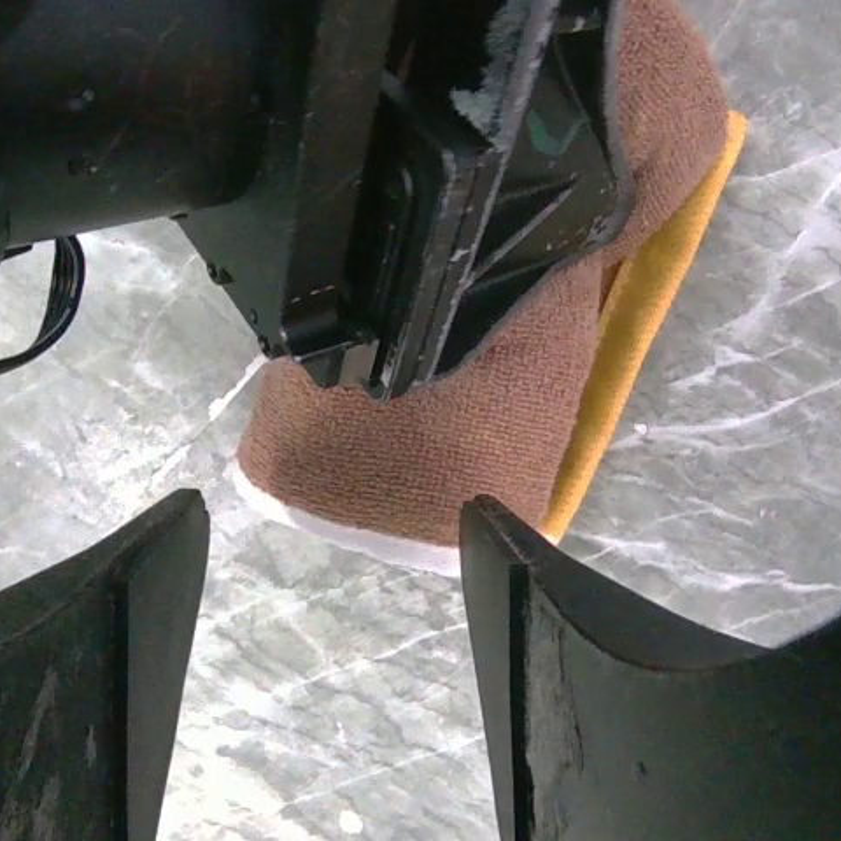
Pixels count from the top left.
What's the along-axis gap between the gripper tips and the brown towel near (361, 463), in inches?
0.6 inches
